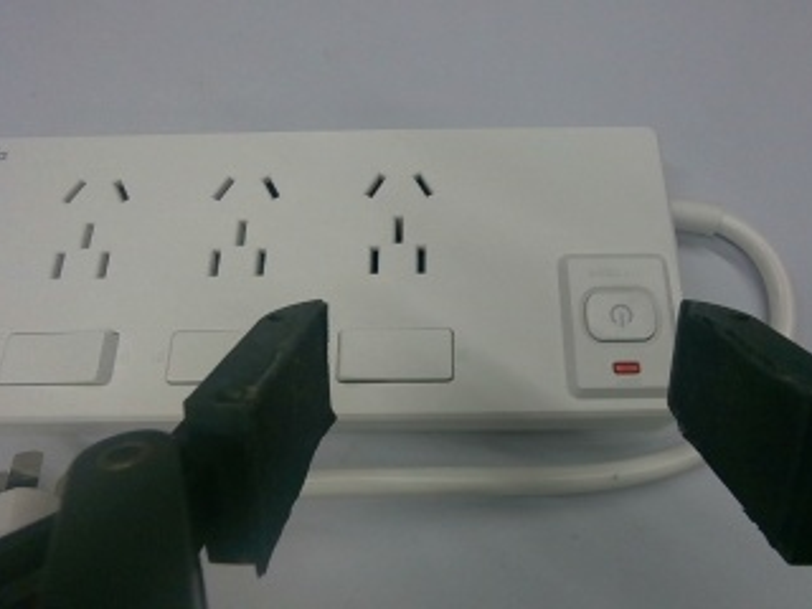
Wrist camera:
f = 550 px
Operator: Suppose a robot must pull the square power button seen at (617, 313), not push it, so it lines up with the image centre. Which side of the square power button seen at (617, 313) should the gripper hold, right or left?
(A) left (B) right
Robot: (A)
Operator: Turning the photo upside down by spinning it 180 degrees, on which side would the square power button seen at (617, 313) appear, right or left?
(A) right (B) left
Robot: (B)
